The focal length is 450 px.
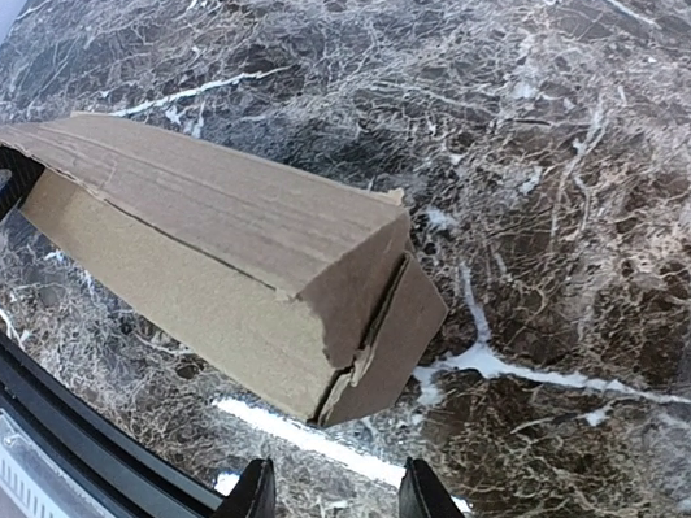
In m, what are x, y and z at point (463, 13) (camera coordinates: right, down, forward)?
(0.068, -0.139, 0.221)

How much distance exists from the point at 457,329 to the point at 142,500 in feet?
0.678

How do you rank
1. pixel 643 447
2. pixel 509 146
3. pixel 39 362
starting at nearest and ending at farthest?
pixel 643 447 → pixel 509 146 → pixel 39 362

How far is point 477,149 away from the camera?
0.203 m

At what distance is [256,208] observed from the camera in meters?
0.110

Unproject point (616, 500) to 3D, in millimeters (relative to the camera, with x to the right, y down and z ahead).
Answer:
(117, 104, 148)

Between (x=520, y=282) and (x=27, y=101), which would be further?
(x=27, y=101)

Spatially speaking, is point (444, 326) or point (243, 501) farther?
point (444, 326)

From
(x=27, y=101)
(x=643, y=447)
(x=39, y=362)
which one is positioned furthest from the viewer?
(x=27, y=101)

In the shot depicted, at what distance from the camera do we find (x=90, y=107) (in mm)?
315

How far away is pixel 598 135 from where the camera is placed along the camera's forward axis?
0.604 feet

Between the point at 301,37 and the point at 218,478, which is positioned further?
the point at 301,37

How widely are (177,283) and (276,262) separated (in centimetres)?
5.6

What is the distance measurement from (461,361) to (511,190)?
0.080 metres

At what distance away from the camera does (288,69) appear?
9.87 inches

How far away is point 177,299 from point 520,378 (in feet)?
0.456

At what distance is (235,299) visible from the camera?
4.84 inches

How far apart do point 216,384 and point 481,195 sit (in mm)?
163

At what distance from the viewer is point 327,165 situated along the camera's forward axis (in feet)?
0.743

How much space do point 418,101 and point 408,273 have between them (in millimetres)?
134

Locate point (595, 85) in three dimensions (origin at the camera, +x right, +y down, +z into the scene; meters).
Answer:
(0.127, -0.087, 0.189)

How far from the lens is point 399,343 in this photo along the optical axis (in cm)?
13.5

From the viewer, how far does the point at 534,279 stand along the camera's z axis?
0.182 meters
